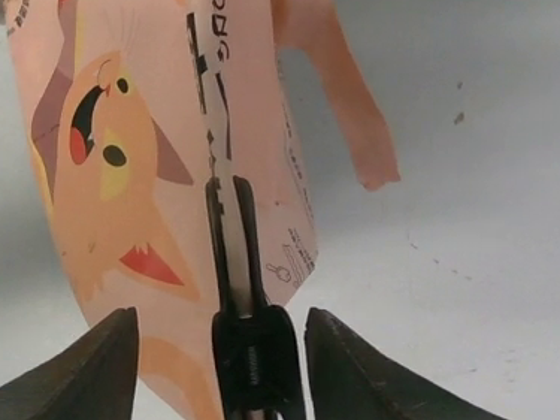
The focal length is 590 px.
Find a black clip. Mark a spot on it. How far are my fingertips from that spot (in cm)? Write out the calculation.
Where the fingertips would meet: pixel (219, 322), depth ≈ 14.9 cm
Black clip: pixel (256, 346), depth ≈ 16.2 cm
Ahead = object depth - fingertip depth = 16.2 - 14.9 = 1.3 cm
Right of the fingertips ≈ 1.0 cm
Down from the fingertips ≈ 0.8 cm
Straight-line distance = √(ahead² + right² + down²) = √(1.3² + 1.0² + 0.8²) = 1.8 cm
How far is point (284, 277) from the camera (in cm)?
23.2
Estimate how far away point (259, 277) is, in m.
0.17
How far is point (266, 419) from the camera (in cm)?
16.8
